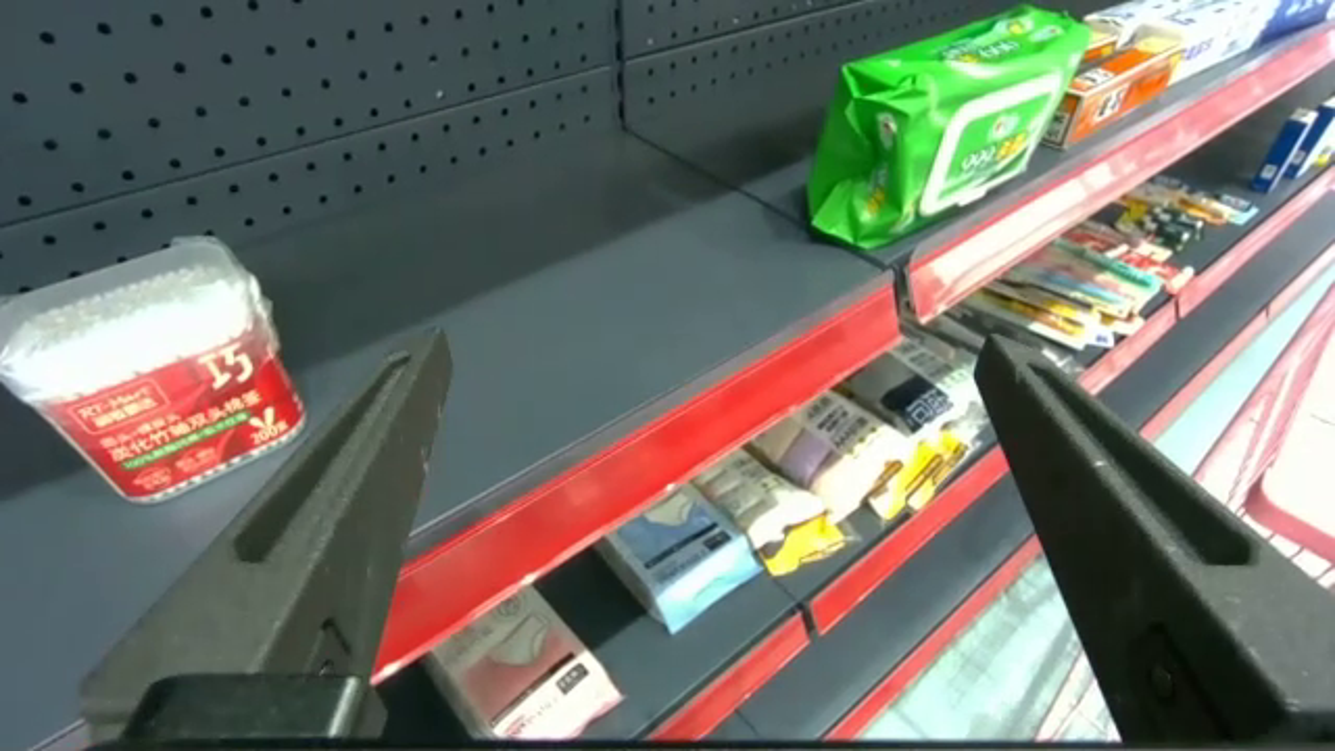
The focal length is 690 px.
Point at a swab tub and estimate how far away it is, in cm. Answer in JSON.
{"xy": [153, 366], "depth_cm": 27.3}
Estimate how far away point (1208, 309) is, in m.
1.606
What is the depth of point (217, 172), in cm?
44.6
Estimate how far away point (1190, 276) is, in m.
1.121
